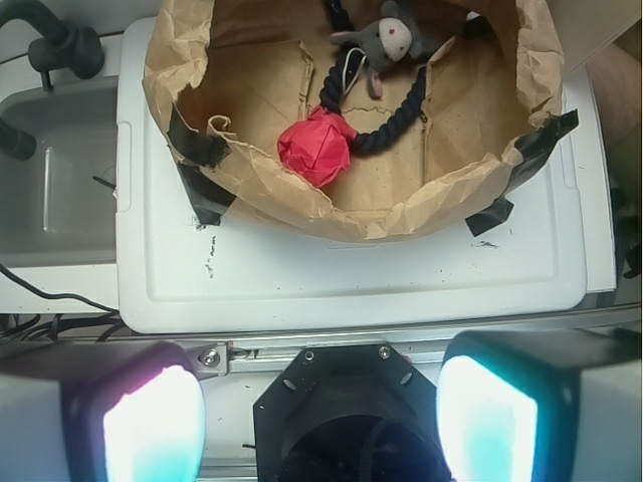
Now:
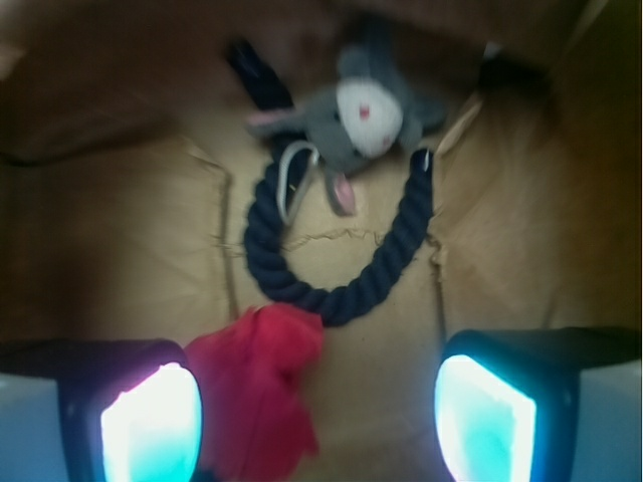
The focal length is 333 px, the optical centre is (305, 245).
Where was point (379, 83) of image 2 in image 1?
[402, 22]
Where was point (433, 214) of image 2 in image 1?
[425, 98]
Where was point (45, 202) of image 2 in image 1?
[211, 68]
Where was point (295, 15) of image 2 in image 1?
out of view
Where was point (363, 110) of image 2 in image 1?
[391, 30]
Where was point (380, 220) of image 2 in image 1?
[395, 104]
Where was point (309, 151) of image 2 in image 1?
[361, 54]
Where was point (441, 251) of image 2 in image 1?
[427, 122]
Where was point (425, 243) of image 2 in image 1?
[419, 119]
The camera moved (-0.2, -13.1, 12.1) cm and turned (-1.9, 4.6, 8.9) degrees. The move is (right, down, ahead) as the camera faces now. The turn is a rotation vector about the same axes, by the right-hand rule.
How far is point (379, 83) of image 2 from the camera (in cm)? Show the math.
Match in image 1: (402, 22)
Lens distortion: too large to triangulate
Depth: about 13.2 cm
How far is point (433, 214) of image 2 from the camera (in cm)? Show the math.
Match in image 1: (425, 98)
Lens distortion: small
Without the rotation = (425, 98) rotated by (1.9, -4.6, -8.9) degrees = (373, 73)
Parallax in y = 73 - 214 = -141 px
Pixels from centre = 73 - 245 = -172 px
Depth = (focal length * move down - pixels from centre * move ahead) / parallax = (333 * (-13.1) - (-172) * 12.1) / (-141) = (-4362.3 - (-2081.2)) / (-141) = -2281.1 / (-141) = 16.2 cm
